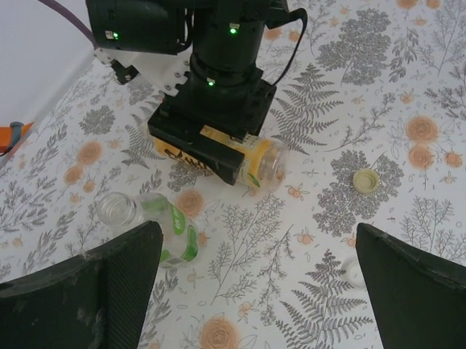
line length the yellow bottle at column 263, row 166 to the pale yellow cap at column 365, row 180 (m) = 0.135
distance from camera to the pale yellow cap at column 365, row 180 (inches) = 15.7
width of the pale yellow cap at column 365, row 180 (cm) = 3.1
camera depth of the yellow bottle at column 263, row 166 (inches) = 14.5
